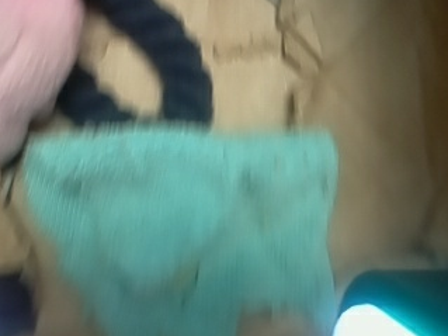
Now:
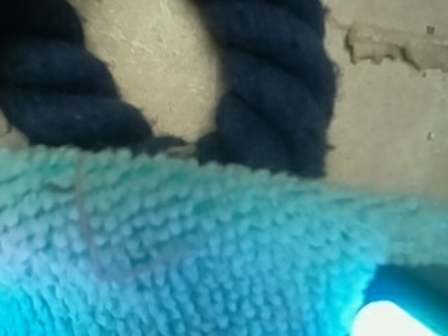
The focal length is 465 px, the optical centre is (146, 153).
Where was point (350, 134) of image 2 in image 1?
[224, 94]
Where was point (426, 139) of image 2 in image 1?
[258, 89]
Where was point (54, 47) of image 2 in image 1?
[88, 87]
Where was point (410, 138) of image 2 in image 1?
[251, 90]
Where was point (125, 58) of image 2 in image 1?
[115, 82]
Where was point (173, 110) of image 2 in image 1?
[142, 101]
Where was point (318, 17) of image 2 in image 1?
[197, 52]
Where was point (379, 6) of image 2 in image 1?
[224, 33]
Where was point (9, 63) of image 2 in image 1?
[71, 99]
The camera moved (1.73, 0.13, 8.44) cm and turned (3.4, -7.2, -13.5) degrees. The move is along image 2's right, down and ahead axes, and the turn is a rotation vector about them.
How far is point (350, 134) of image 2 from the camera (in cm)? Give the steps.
Match in image 1: (224, 94)
Lens distortion: small
Without the rotation = (224, 94) rotated by (-3.4, 7.2, 13.5) degrees = (293, 148)
Shift in x = 293 - 350 = -57 px
Pixels from centre = 293 - 146 = 147 px
Depth = (focal length × move right - pixels from centre × move ahead) / shift = (465 × 1.73 - 147 × 8.44) / (-57) = (804.45 - 1240.68) / (-57) = -436.23 / (-57) = 7.7 cm
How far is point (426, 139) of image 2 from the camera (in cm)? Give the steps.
Match in image 1: (258, 89)
Lens distortion: too large to triangulate
Depth ≈ 7.2 cm
